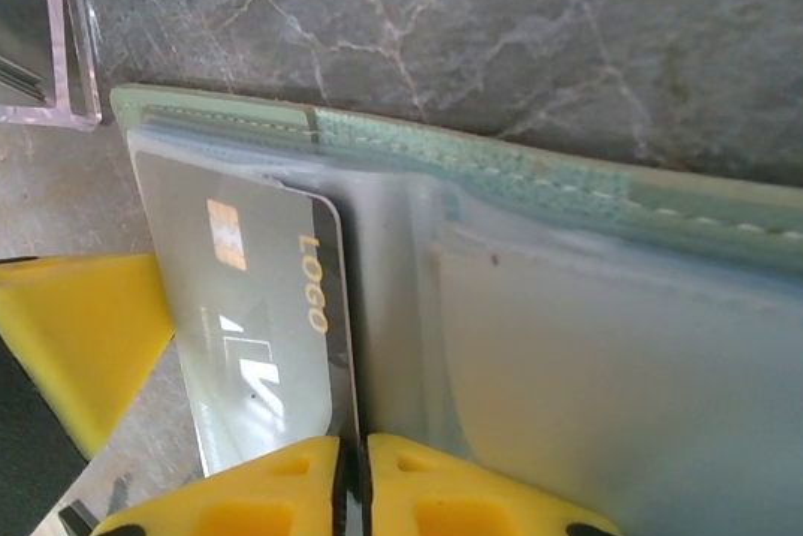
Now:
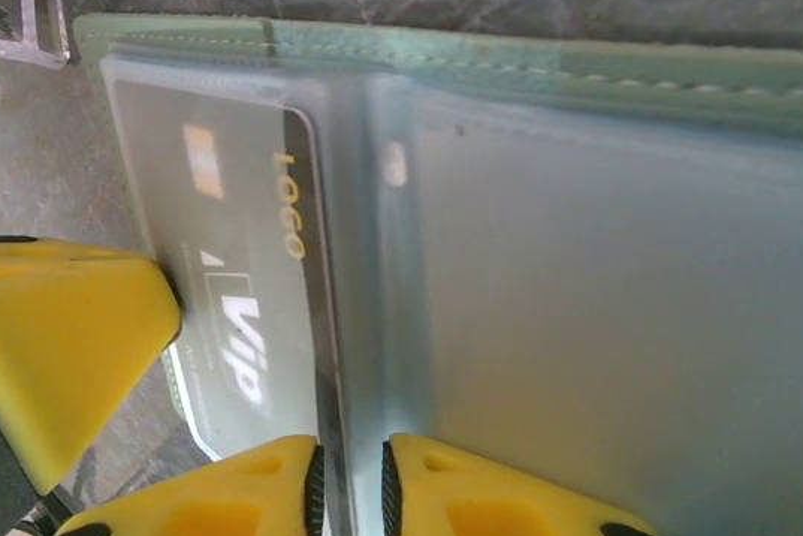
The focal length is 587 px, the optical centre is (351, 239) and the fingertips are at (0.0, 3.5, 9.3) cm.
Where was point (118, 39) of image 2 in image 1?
[154, 112]
